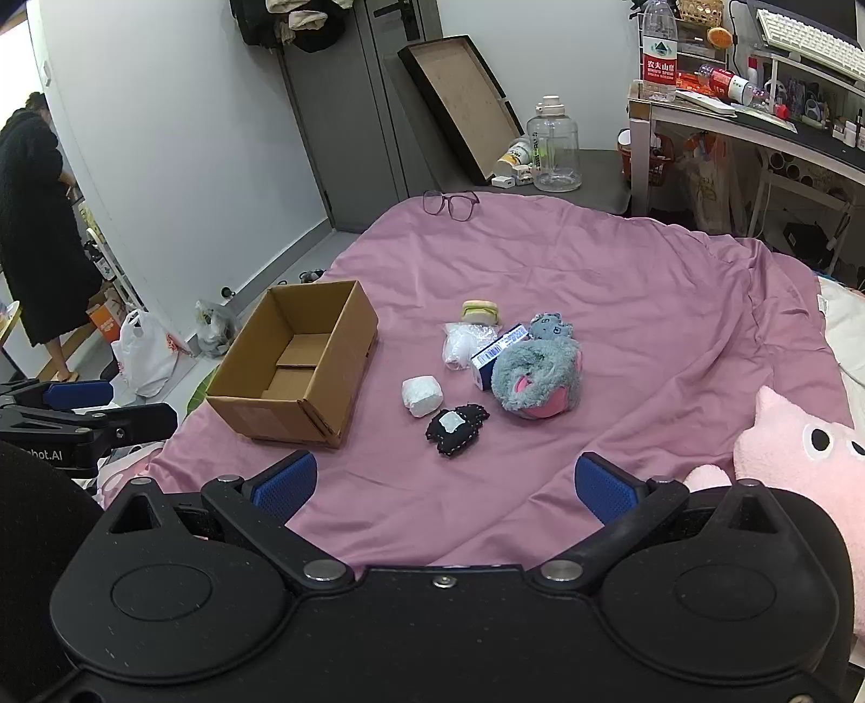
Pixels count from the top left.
(1) In an unmirrored copy of the camera image, which side of the pink pig plush at x=773, y=459 would the fluffy grey plush at x=547, y=362 appear on: right or left? Return JSON.
Solution: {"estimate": "left"}
(2) Suppose you stand behind the camera facing the same way. Which shoulder, left or right, is the pink pig plush at x=773, y=459 closer to? Return JSON.
Solution: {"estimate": "right"}
(3) Along a one-metre shelf, which could you line up fewer of, end to end: the white soft block at x=421, y=393 or the cardboard box at x=286, y=382? Return JSON.
Solution: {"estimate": "the cardboard box"}
(4) Which would take more wrapping paper to cover completely, the white soft block at x=421, y=393 or the cardboard box at x=286, y=382? Return JSON.
Solution: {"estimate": "the cardboard box"}
